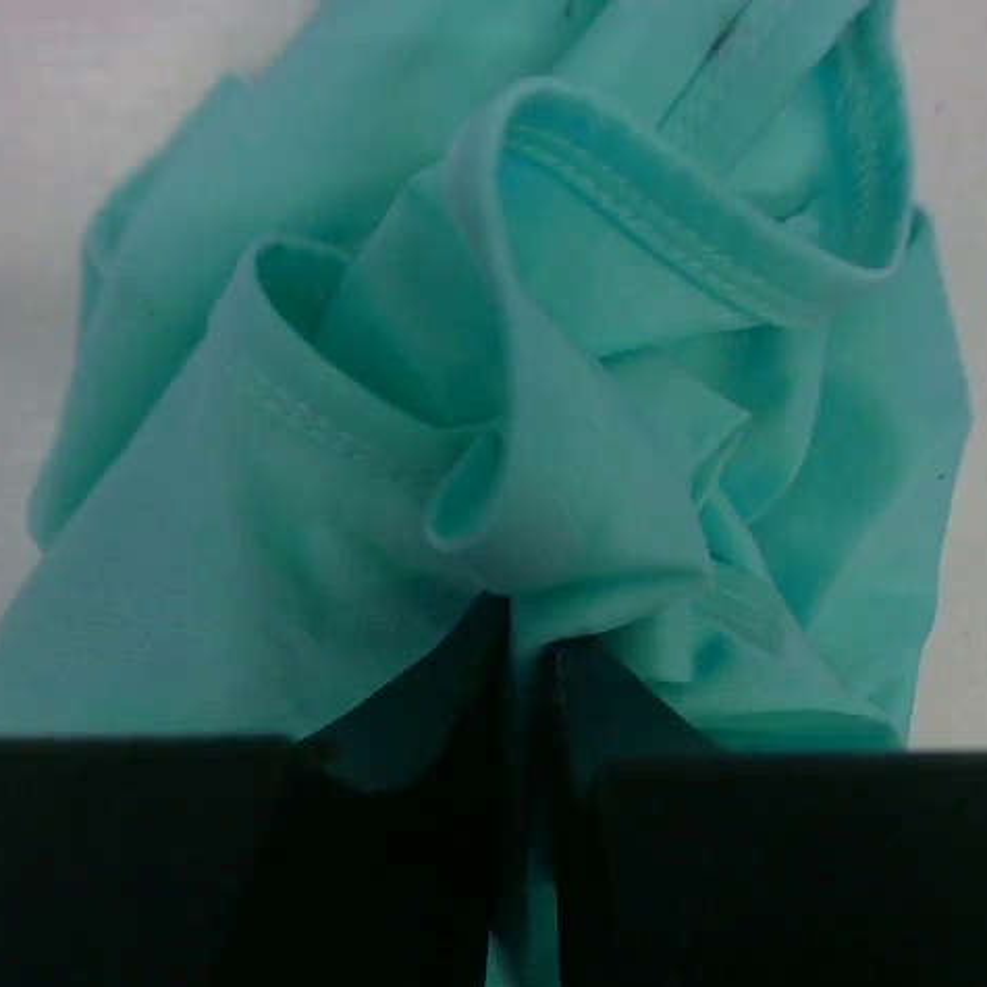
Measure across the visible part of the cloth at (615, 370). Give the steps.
Actual size ≈ 19.3 cm
Edge pixels: (75, 359), (962, 378)
Size in pixels = sqrt((962 - 75)^2 + (378 - 359)^2) = 887 px
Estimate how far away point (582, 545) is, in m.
0.119
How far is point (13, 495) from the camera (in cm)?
16.7
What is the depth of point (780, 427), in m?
0.166
